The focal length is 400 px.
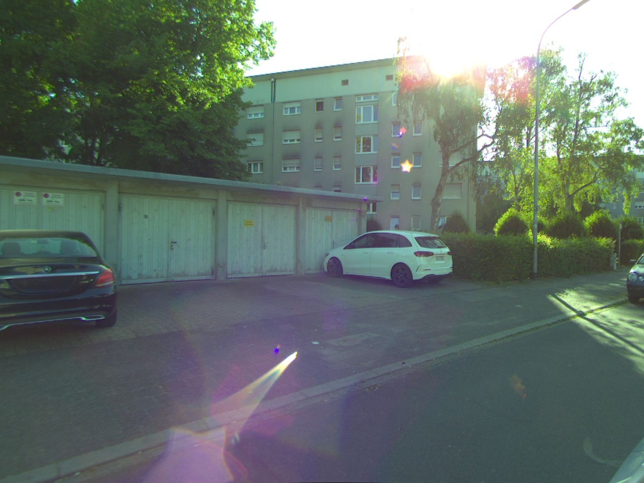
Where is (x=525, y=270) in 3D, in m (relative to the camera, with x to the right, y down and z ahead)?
(6.74, 0.92, 12.94)

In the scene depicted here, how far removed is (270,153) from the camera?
3908 centimetres

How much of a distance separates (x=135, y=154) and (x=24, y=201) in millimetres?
12476

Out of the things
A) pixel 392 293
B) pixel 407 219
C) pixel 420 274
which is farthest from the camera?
pixel 407 219

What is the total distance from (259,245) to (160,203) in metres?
3.19

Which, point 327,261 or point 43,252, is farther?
point 327,261

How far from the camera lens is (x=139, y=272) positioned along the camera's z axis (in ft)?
34.9

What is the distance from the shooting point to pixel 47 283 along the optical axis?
5122 mm

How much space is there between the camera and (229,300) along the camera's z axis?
8563mm

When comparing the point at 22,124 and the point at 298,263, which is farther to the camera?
the point at 22,124

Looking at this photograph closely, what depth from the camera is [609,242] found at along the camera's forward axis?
17884mm

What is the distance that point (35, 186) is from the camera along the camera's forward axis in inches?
365

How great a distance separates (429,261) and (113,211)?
321 inches

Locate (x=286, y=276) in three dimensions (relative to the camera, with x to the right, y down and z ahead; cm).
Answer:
(-110, 105, 1256)

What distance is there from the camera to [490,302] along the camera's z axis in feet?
29.2

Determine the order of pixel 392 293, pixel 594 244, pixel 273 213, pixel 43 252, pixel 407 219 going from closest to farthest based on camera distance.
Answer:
1. pixel 43 252
2. pixel 392 293
3. pixel 273 213
4. pixel 594 244
5. pixel 407 219

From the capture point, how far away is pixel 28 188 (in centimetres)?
918

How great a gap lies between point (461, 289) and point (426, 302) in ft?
7.17

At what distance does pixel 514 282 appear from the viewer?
1193cm

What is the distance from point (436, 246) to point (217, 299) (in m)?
5.91

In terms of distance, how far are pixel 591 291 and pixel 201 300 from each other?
1041cm

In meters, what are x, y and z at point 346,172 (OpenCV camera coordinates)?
(2.30, -6.07, 36.36)

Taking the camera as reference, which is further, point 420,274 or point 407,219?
point 407,219
